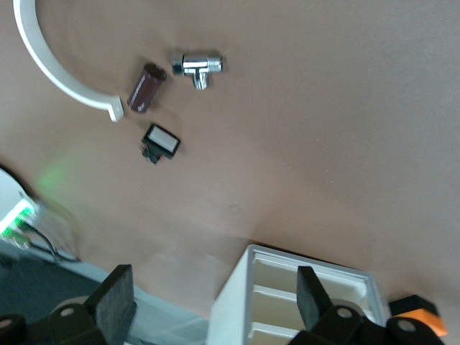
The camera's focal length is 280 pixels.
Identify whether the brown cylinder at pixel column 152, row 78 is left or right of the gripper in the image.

Left.

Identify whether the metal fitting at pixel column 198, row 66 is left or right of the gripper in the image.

Left.

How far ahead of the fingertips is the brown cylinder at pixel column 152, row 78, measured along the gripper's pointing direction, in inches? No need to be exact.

7 in.

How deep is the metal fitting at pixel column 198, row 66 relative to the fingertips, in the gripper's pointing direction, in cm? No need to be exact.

17 cm.

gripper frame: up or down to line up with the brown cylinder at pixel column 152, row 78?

Up.

